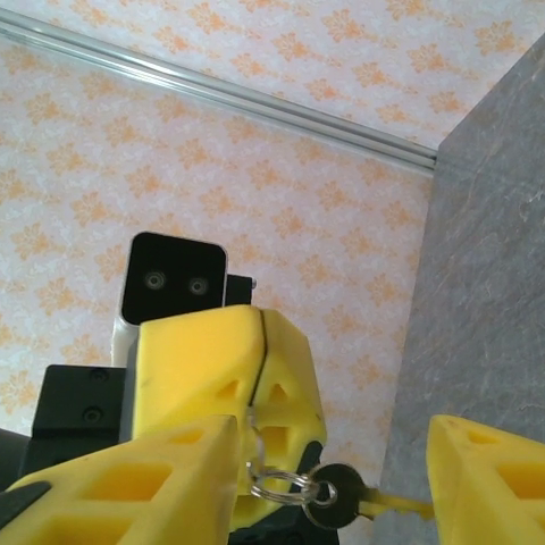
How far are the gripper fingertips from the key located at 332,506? about 75 millimetres
